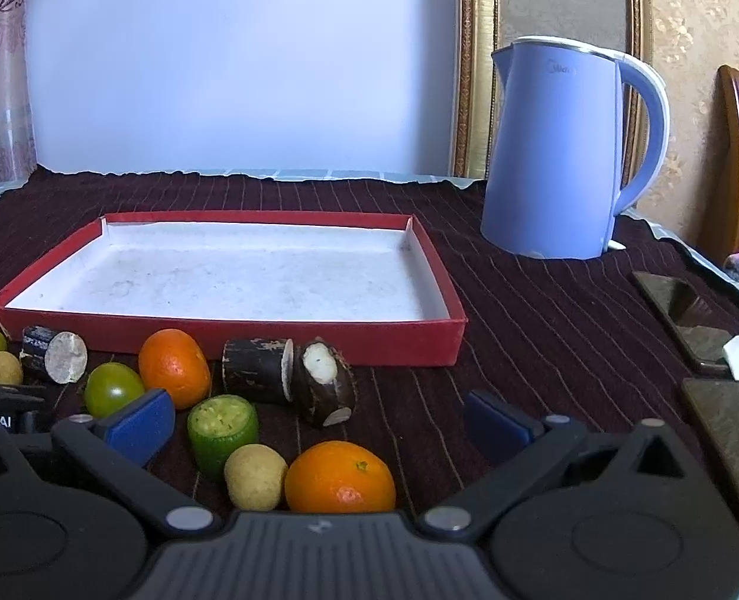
Q: Tell me the distance from the viewpoint to the surface at (316,26). Give it in centimeters. Tell me briefly.
A: The scene depth at the surface at (316,26) is 82.8 centimeters.
Q: camera to the surface at (585,125) distance pls
Give it in centimeters. Use a full sentence.
A: From the look of it, the surface at (585,125) is 37.9 centimeters from the camera.
Q: I'd like the distance from the camera to the surface at (343,407). Give it in centimeters. Use a full sentence.
A: The camera is separated from the surface at (343,407) by 20.4 centimeters.
Q: At what distance from the camera does the surface at (389,340) appear in centimeters? Use a full sentence.
A: The camera sees the surface at (389,340) at a depth of 25.2 centimeters.
Q: The surface at (202,74) is how far from the camera in centimeters? Use a full sentence.
A: From the viewpoint of this photo, the surface at (202,74) is 89.2 centimeters away.
